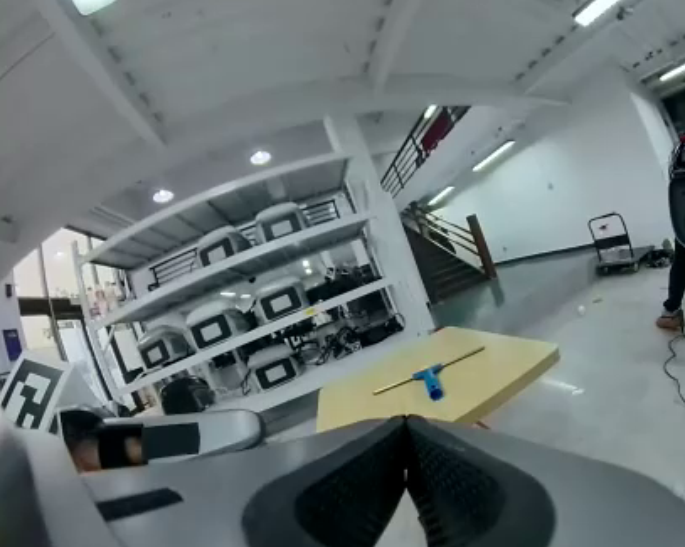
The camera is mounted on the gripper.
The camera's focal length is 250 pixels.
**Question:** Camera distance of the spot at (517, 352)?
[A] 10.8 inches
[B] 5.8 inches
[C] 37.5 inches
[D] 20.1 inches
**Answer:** D

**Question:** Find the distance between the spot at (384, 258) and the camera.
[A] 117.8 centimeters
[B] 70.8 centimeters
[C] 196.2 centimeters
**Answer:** C

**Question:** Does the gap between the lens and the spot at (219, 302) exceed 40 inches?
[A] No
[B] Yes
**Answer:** B

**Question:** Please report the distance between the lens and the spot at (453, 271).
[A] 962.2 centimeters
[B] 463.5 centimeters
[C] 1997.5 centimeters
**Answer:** B

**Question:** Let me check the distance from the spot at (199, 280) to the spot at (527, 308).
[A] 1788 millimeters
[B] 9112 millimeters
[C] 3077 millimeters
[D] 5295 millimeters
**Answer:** C

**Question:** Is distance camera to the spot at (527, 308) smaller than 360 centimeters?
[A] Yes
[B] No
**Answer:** A

